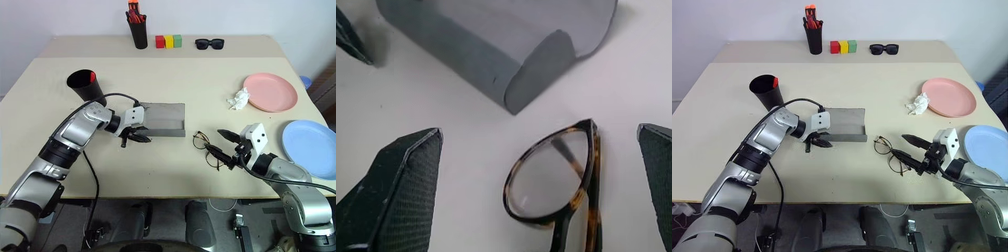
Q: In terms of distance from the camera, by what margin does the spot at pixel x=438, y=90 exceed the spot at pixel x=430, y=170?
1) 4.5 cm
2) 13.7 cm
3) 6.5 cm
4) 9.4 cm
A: 2) 13.7 cm
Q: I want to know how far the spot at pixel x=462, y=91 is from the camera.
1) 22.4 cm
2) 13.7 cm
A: 1) 22.4 cm
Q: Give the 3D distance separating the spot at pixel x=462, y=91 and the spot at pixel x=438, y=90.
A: 1.6 cm
